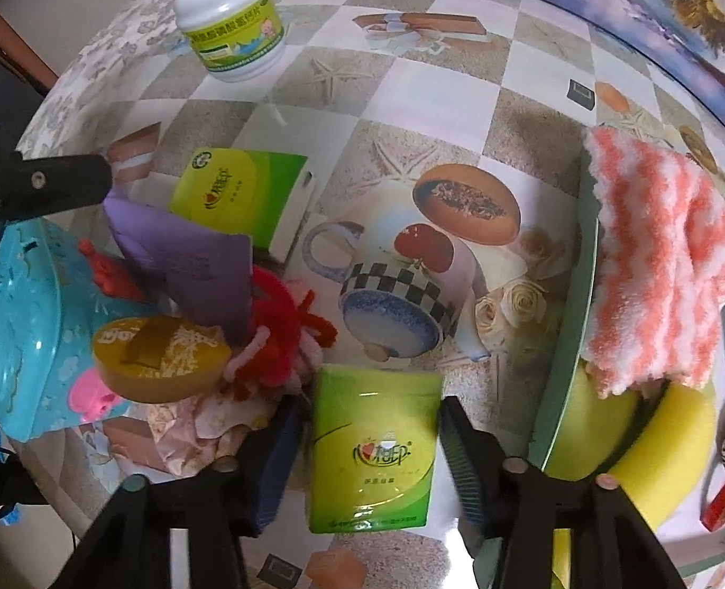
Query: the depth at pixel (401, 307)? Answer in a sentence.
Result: I'd estimate 13.9 centimeters.
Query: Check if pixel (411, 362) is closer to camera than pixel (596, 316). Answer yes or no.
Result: No
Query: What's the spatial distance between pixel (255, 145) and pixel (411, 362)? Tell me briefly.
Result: Roughly 14.1 centimeters in a straight line.
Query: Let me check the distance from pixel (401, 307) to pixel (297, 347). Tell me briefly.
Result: approx 4.7 centimeters
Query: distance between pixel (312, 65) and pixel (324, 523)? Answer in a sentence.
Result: That's roughly 24.3 centimeters.
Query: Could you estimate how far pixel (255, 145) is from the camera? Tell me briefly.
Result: Maybe 16.2 centimeters.
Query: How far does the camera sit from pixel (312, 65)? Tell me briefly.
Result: Around 17.0 centimeters.
